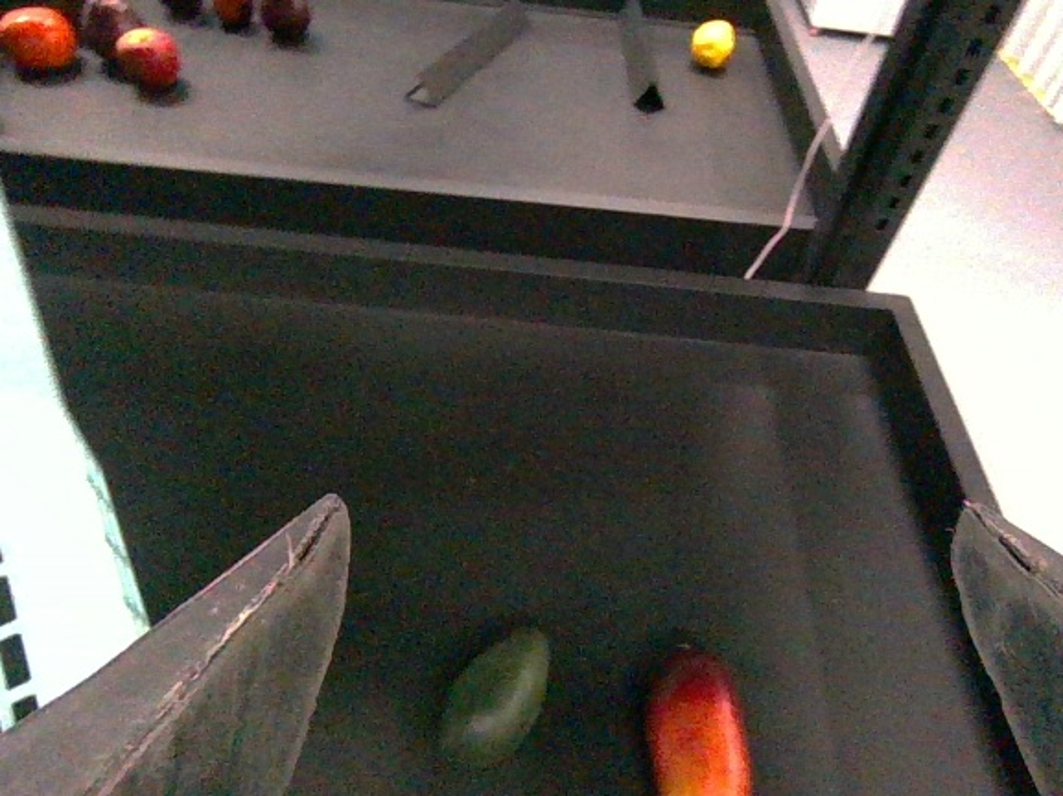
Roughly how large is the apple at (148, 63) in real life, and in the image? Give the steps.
Actual size ≈ 8.2 cm
Edge pixels: (148, 28), (148, 89)
Apparent size = 89 - 28 = 61 px
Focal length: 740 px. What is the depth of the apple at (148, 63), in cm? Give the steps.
Distance from the camera = focal length × actual size / apparent size = 740 × 8.2 / 61 = 99.5 cm
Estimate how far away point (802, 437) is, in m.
0.711
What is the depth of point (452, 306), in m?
0.757
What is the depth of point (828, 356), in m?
0.793
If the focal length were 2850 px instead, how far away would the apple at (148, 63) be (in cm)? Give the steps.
Distance from the camera = focal length × actual size / apparent size = 2850 × 8.2 / 61 = 383.1 cm
